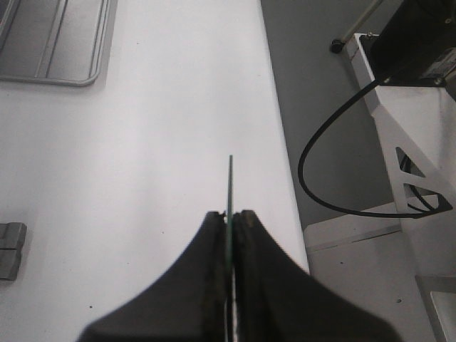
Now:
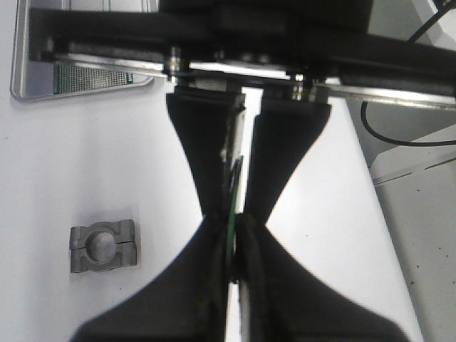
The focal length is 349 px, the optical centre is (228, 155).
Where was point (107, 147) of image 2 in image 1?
[19, 140]
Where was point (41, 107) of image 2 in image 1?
out of view
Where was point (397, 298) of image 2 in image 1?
out of view
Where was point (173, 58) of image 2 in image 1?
moved
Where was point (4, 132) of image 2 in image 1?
out of view
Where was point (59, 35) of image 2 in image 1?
moved
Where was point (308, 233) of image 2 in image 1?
hidden
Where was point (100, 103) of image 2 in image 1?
[24, 93]
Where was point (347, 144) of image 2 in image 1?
[282, 184]
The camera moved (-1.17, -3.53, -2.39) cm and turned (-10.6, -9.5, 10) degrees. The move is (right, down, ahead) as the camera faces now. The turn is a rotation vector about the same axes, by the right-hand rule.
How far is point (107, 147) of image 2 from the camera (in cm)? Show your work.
Match in image 1: (19, 140)
Lens distortion: small
Without the rotation = (19, 140) rotated by (10.6, 9.5, -10) degrees = (84, 108)
Shift in y = 108 - 147 = -39 px
Pixels from centre = 108 - 155 = -47 px
Depth = (focal length · move down - pixels from centre · move ahead) / shift = (349 · (-3.53) - (-47) · (-2.39)) / (-39) = (-1231.97 - 112.33) / (-39) = -1344.3 / (-39) = 34.5 cm
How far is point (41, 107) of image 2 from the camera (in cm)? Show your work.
Match in image 1: out of view, so can't triangulate
Depth by eye ≈ 35.5 cm
